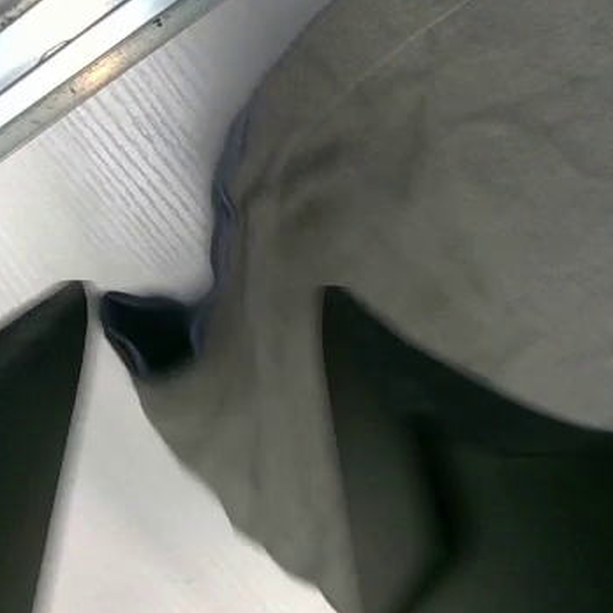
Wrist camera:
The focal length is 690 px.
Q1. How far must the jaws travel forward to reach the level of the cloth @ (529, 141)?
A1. 2.9 inches

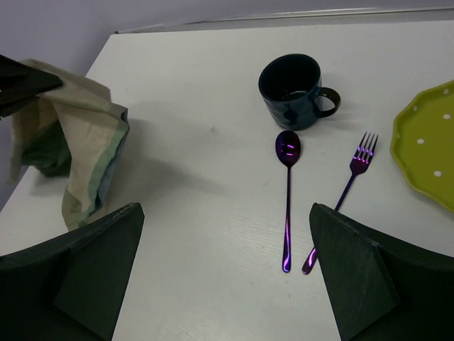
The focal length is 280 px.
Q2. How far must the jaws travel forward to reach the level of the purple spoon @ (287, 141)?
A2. 9.1 inches

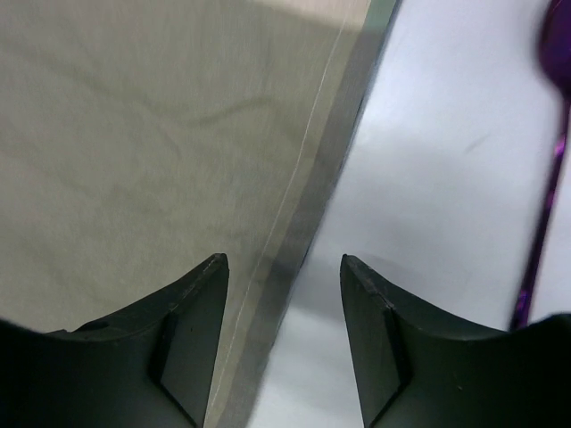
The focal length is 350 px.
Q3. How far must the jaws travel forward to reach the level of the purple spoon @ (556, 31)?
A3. 3.0 inches

